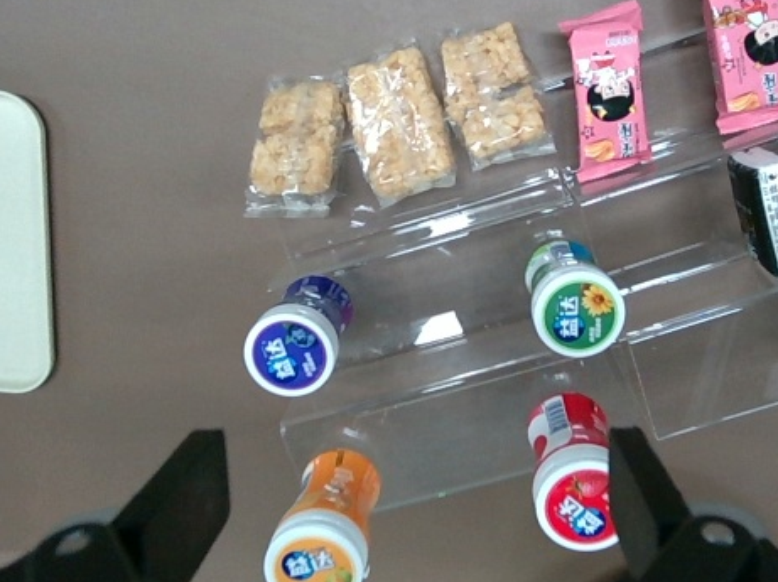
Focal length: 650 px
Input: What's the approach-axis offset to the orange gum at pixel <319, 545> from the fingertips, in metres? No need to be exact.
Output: That'd be 0.17 metres.
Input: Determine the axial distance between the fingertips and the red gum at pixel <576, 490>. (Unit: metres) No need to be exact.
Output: Still 0.17 metres.
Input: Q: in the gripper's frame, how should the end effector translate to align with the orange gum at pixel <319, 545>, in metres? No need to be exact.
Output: I'd say 0.07 metres left and 0.15 metres down.
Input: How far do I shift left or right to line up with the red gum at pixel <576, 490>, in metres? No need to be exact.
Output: Should be 0.07 metres right.
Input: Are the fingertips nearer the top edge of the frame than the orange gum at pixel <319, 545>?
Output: Yes.
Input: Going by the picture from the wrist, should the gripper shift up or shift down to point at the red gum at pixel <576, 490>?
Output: The answer is down.
